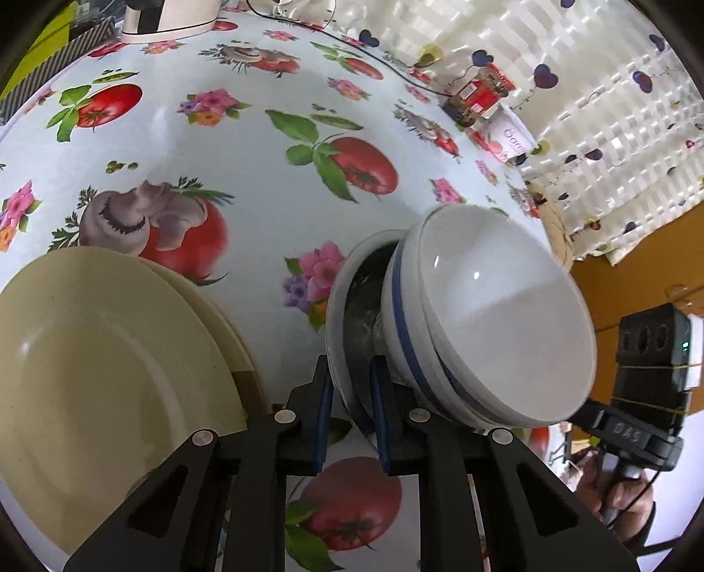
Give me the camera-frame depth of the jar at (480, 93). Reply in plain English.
The estimated depth of the jar at (480, 93) from the camera is 12 inches.
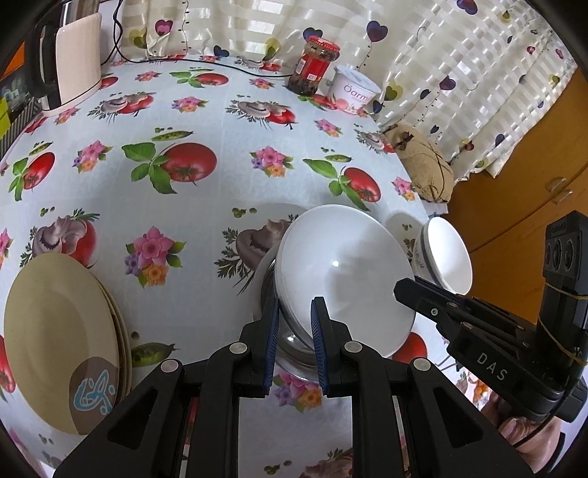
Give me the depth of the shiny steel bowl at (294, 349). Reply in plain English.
The estimated depth of the shiny steel bowl at (294, 349) from the camera is 7 inches.
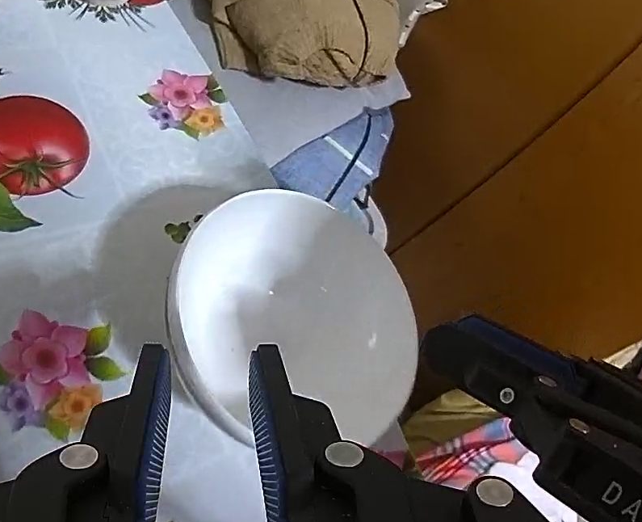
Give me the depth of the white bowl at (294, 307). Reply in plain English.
The estimated depth of the white bowl at (294, 307) from the camera is 9 inches.
